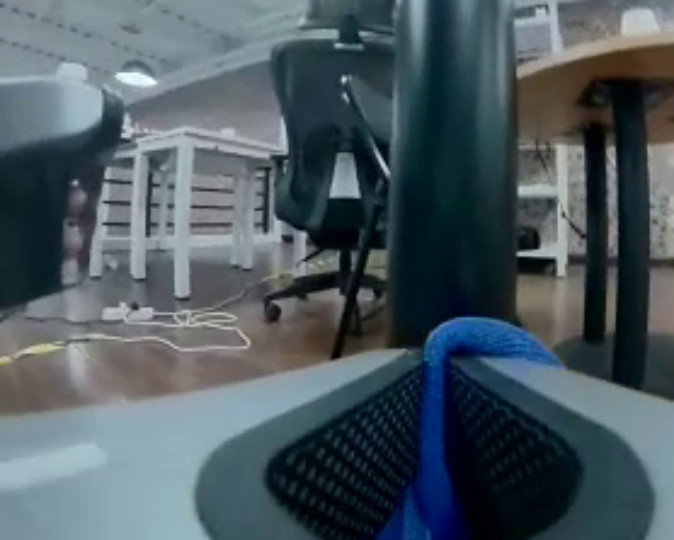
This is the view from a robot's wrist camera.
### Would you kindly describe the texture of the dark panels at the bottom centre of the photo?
The dark panels have a mesh-like texture with rows of small openings.

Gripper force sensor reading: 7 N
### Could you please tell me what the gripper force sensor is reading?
It reads 7 N.

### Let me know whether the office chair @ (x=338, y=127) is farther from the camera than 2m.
No

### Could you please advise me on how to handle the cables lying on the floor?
Please lift them gently and coil them loosely, without pulling hard on the plugs or connections.

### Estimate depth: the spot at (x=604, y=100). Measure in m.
0.66m

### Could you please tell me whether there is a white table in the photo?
Yes, there is a white table in the background on the left.

